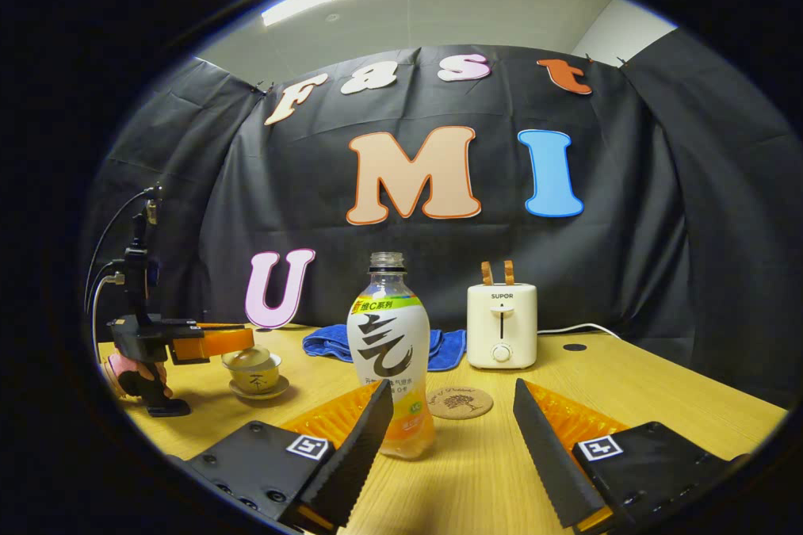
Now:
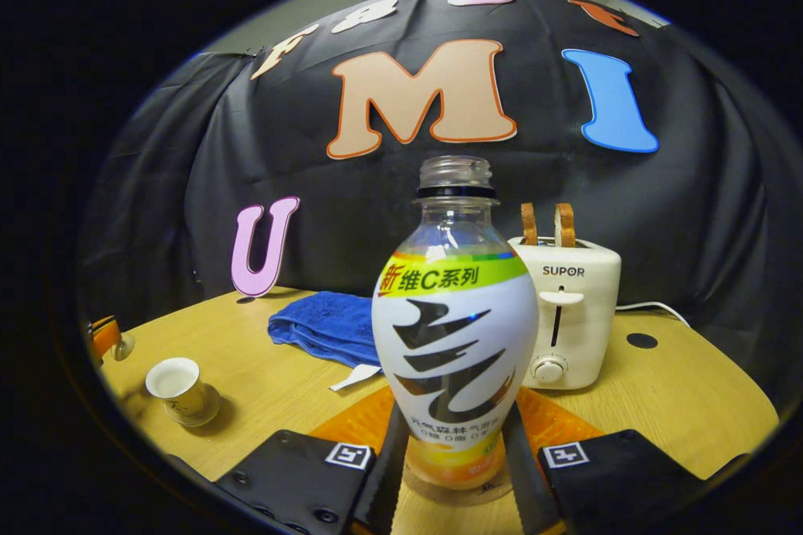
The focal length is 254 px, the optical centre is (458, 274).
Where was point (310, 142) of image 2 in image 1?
[326, 204]
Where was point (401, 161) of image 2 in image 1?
[401, 230]
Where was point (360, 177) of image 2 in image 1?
[370, 240]
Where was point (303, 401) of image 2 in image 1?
[326, 385]
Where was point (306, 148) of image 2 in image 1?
[322, 209]
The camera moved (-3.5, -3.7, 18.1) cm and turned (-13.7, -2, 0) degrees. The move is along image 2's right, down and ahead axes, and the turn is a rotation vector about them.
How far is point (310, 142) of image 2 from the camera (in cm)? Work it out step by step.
Match in image 1: (326, 204)
Lens distortion: too large to triangulate
Depth by eye ≈ 51.3 cm
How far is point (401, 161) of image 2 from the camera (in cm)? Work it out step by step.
Match in image 1: (401, 230)
Lens distortion: too large to triangulate
Depth by eye ≈ 53.3 cm
